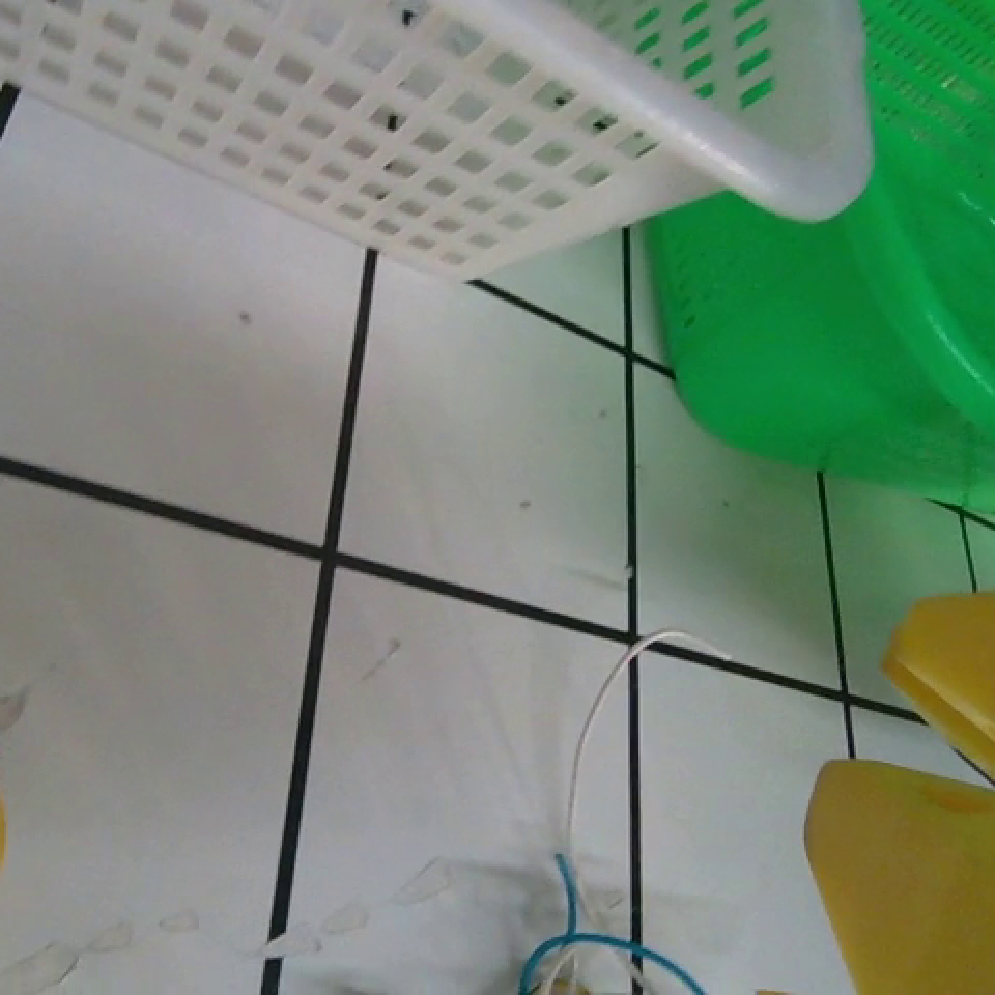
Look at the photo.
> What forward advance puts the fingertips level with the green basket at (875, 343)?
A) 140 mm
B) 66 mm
A) 140 mm
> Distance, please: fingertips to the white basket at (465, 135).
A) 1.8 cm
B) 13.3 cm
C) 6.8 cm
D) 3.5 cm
B) 13.3 cm
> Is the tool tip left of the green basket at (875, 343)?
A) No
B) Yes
B) Yes
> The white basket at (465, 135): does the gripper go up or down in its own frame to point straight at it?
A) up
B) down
A) up
